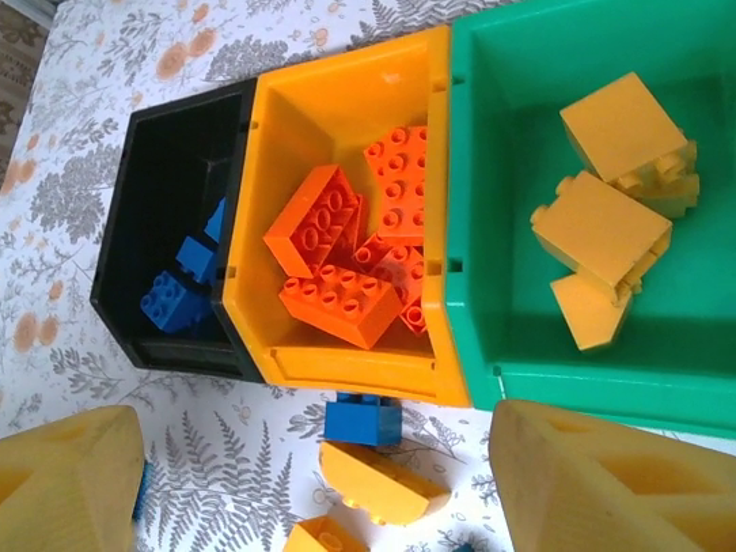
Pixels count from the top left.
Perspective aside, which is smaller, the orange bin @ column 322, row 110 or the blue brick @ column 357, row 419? blue brick
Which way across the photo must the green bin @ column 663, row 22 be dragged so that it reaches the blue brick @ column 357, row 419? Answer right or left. left
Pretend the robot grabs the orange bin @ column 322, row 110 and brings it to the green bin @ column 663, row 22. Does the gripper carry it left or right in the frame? right
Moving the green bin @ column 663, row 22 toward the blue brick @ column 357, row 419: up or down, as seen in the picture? down
